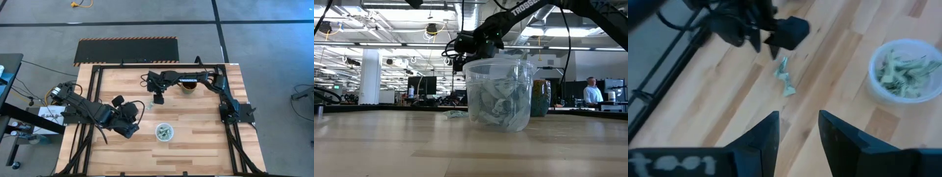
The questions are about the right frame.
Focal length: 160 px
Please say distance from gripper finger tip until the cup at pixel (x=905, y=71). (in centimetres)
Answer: 26.1 cm.
